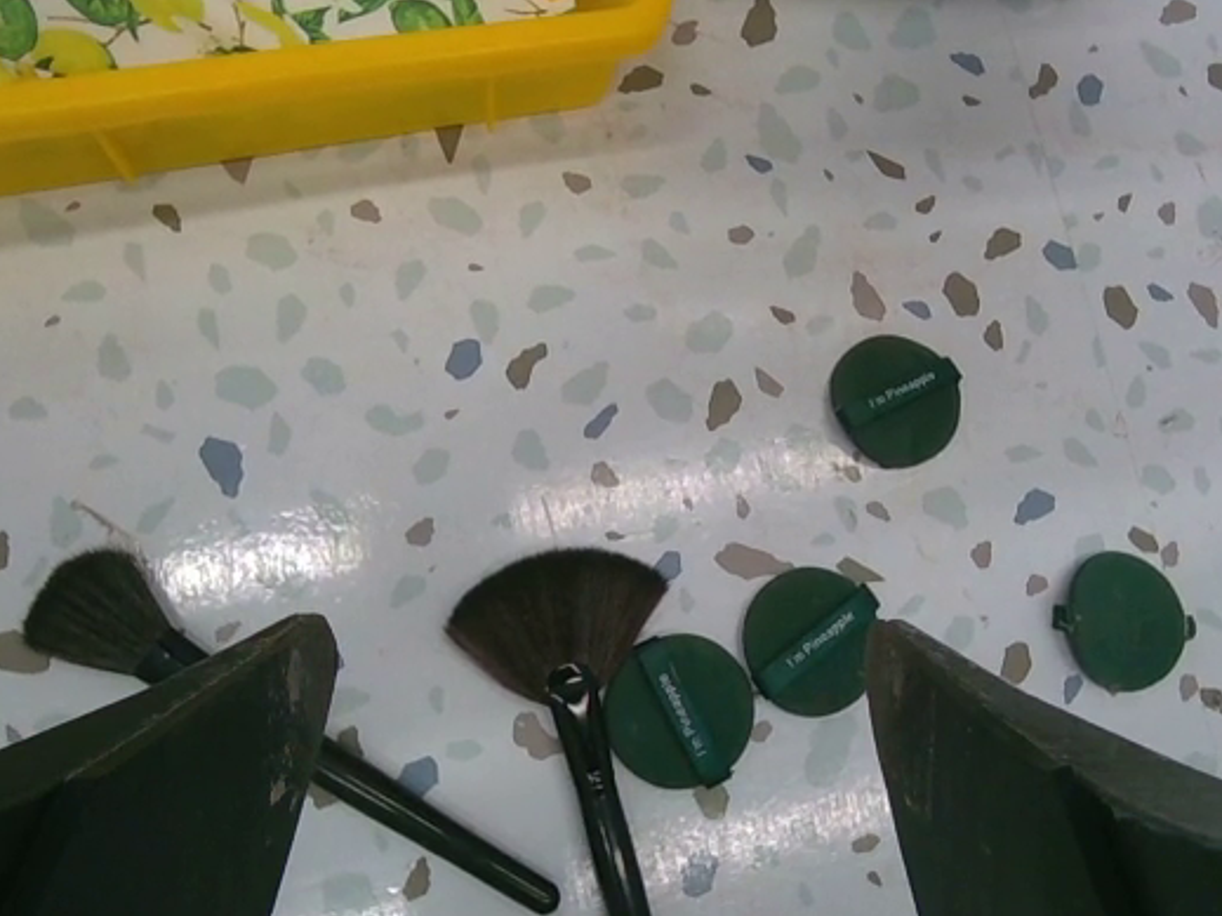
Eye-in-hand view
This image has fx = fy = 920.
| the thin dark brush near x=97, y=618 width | 3.8 centimeters. |
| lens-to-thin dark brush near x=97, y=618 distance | 28.2 centimeters. |
